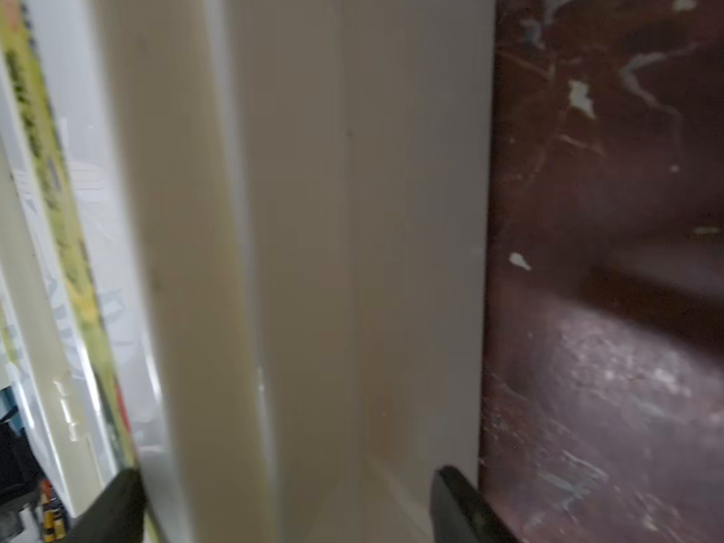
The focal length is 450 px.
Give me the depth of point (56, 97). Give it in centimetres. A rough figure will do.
6 cm

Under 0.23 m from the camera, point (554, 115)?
Yes

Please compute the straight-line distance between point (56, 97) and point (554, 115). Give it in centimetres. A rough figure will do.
10 cm

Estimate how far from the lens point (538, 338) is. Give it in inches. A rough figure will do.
5 in

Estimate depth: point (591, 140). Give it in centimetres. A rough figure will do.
11 cm

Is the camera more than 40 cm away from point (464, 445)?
No

